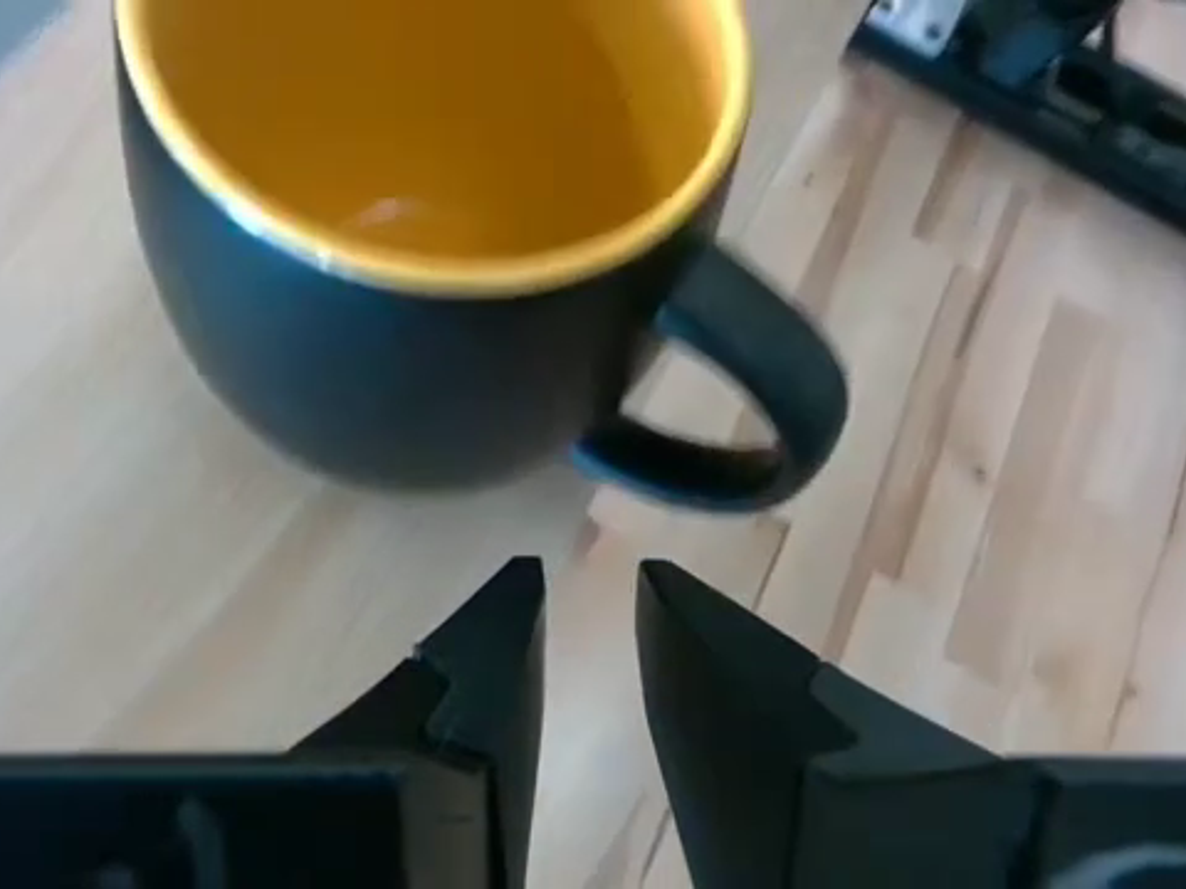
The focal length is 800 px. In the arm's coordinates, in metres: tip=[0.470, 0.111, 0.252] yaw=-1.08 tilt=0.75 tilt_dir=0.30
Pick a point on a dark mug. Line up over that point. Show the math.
Dark mug: pixel (369, 280)
Spot straight below the gripper: (446, 713)
Error right in the picture: about -0.033 m
Error up in the picture: about 0.032 m
Picture right, in the arm's axes = (cos(yaw), sin(yaw)) = (cos(-1.08), sin(-1.08)) = (0.471, -0.882)
Picture up, in the arm's axes = (-sin(yaw), cos(yaw)) = (0.882, 0.471)
Move = error right * picture right + error up * picture up = -0.033 * (0.471, -0.882) + 0.032 * (0.882, 0.471) = (0.013, 0.044) m
Target = tip + move = (0.470, 0.111) + (0.013, 0.044) = (0.483, 0.155) m
Length of the move = sqrt(0.013^2 + 0.044^2) = 0.046 m
Lined up to begin with (within 0.02 m)? 0.046 >= 0.02, so no
